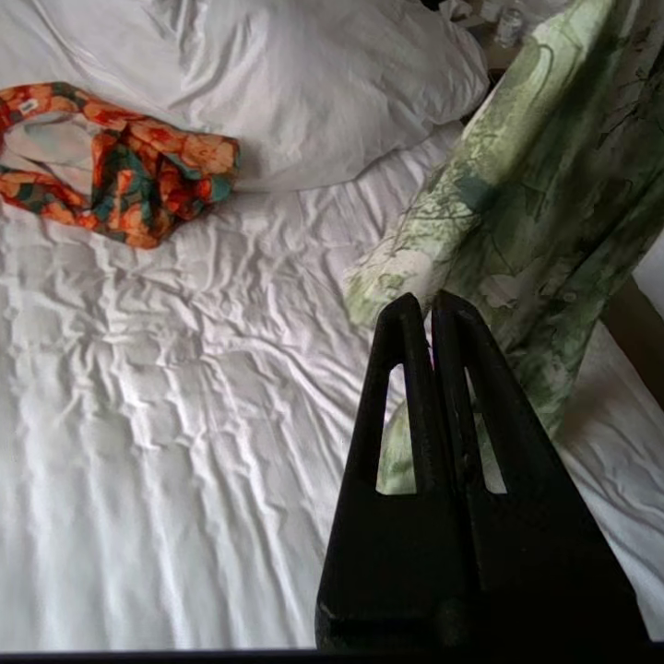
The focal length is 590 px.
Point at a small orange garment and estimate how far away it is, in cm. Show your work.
Location: (100, 160)
Endpoints: (77, 225), (117, 106)
Size in pixels = sqrt((117 - 77)^2 + (225 - 106)^2) = 126 px
Real size: about 21.1 cm
Depth = focal length * real size / size in pixels = 590 * 21.1 / 126 = 98.8 cm
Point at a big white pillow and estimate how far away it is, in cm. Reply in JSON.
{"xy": [299, 84], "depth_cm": 104.2}
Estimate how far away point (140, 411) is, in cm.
79.8
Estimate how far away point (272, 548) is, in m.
0.716
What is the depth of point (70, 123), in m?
0.978
